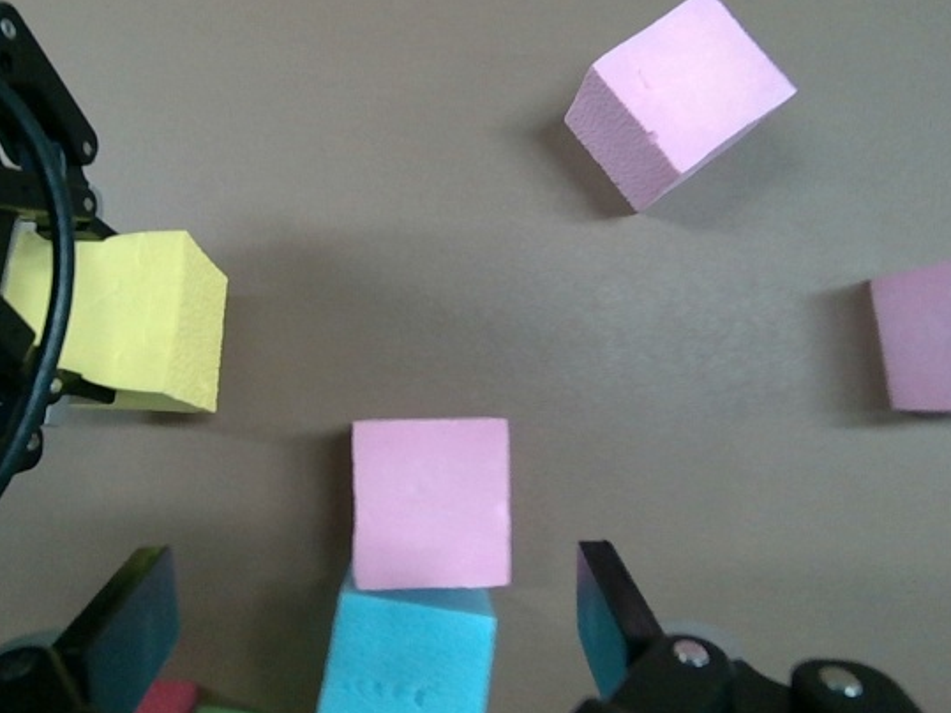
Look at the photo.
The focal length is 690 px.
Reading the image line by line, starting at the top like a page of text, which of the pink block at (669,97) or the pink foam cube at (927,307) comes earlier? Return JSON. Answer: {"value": "the pink block"}
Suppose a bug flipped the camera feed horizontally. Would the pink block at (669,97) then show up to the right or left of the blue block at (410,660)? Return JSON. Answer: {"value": "left"}
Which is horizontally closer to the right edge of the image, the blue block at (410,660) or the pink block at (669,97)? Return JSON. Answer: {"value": "the pink block"}
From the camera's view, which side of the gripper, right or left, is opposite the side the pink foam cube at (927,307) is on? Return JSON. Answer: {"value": "left"}
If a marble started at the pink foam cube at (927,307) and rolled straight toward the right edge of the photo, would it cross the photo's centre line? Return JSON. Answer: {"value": "no"}
